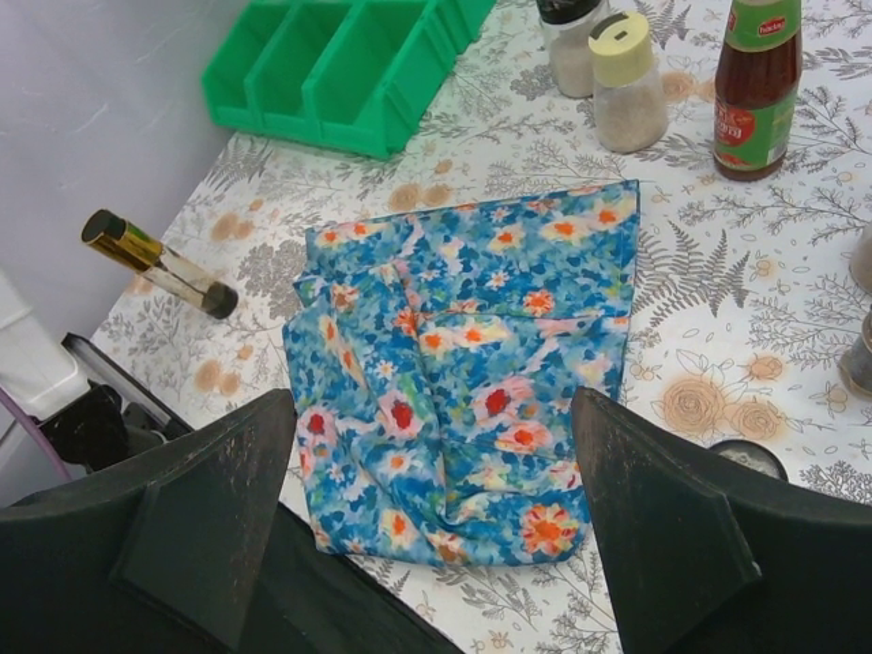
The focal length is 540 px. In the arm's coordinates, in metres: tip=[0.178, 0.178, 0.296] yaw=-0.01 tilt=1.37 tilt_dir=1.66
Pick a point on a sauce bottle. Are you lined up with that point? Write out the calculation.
Sauce bottle: at (760, 55)
Where the gripper would land if lowered vertically: (603, 528)
Gap right in the picture ≈ 0.154 m
Gap up in the picture ≈ 0.265 m
Picture right, in the arm's axes = (cos(yaw), sin(yaw)) = (cos(-0.01), sin(-0.01)) = (1.000, -0.010)
Picture up, in the arm's axes = (-sin(yaw), cos(yaw)) = (0.010, 1.000)
Move = gap right × picture right + gap up × picture up = 0.154 × (1.000, -0.010) + 0.265 × (0.010, 1.000) = (0.157, 0.263) m
Target = tip + move = (0.178, 0.178) + (0.157, 0.263) = (0.335, 0.441) m
Distance to move = √(0.157² + 0.263²) = 0.306 m
Lined up (within 0.02 m)? 0.306 ≥ 0.02, so no
